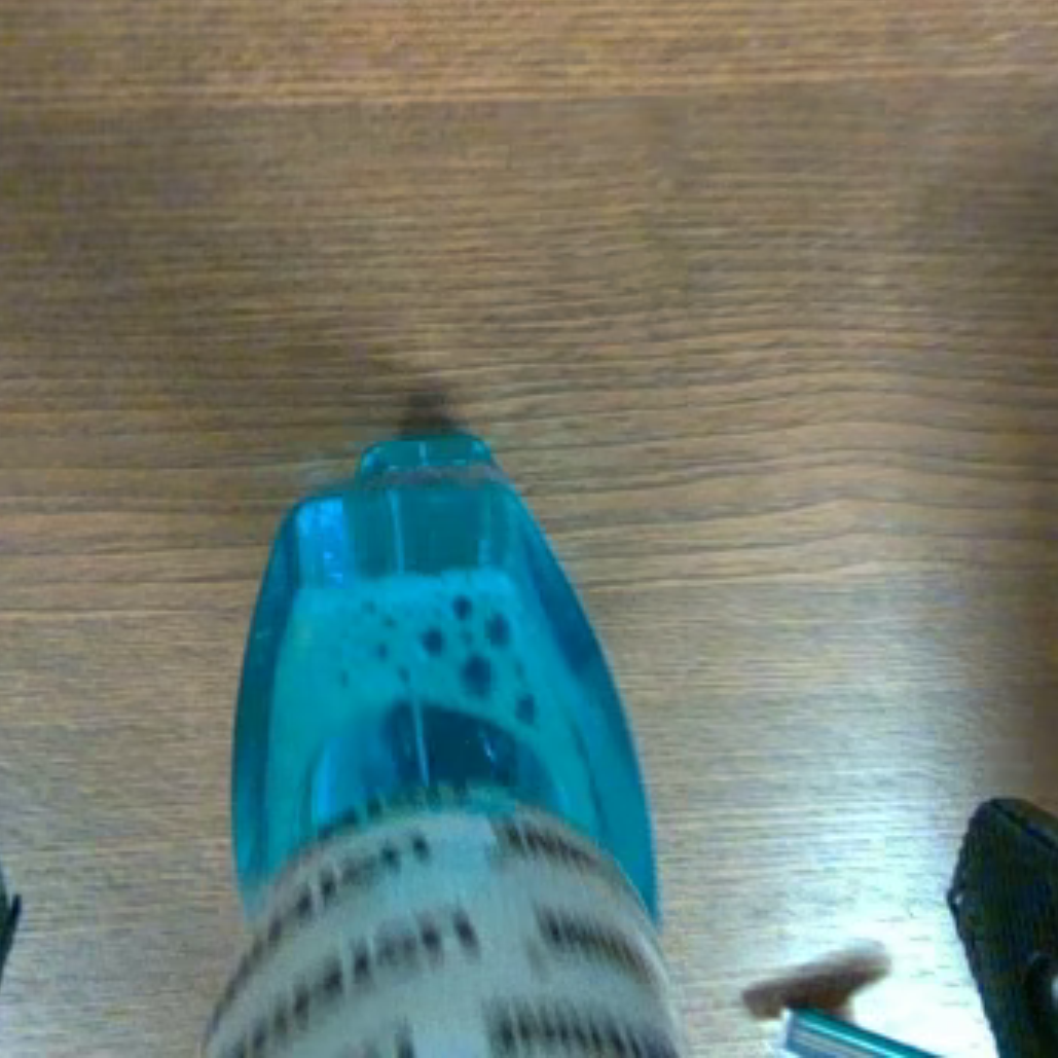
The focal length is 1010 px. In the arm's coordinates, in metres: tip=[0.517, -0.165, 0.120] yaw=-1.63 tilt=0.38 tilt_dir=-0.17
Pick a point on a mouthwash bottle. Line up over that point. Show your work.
Mouthwash bottle: pixel (439, 806)
Where the gripper would land: (460, 613)
Offset right in the picture ~ -0.004 m
Offset up in the picture ~ 0.014 m, after correcting for the viewing angle (in raw pixels, the point is below the landing spot)
Picture right, in the arm's axes = (cos(yaw), sin(yaw)) = (cos(-1.63), sin(-1.63)) = (-0.059, -0.998)
Picture up, in the arm's axes = (-sin(yaw), cos(yaw)) = (0.998, -0.059)
Move = offset right * picture right + offset up * picture up = -0.004 * (-0.059, -0.998) + 0.014 * (0.998, -0.059) = (0.014, 0.003) m
Target = tip + move = (0.517, -0.165) + (0.014, 0.003) = (0.531, -0.162) m
Distance to move = sqrt(0.014**2 + 0.003**2) = 0.014 m
Lined up to begin with (within 0.02 m)? 0.014 < 0.02, so yes
